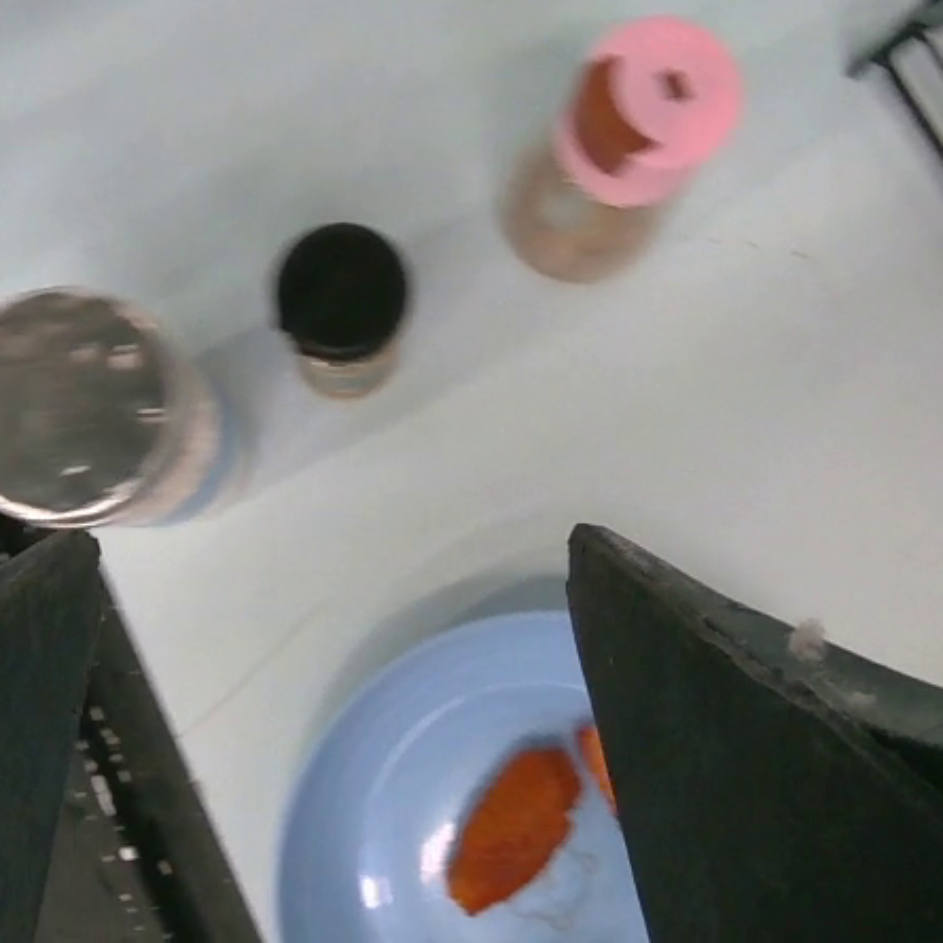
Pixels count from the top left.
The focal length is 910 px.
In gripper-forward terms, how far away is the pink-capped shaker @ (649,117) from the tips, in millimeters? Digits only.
155
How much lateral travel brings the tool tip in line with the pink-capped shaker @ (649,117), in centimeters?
right: 9.0
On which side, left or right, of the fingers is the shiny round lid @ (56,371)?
left
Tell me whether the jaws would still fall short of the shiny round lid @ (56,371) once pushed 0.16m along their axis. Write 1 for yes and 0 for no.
0
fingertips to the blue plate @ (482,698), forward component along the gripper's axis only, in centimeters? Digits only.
6.2
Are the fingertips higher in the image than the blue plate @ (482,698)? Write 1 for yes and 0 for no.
1
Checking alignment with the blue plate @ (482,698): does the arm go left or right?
right
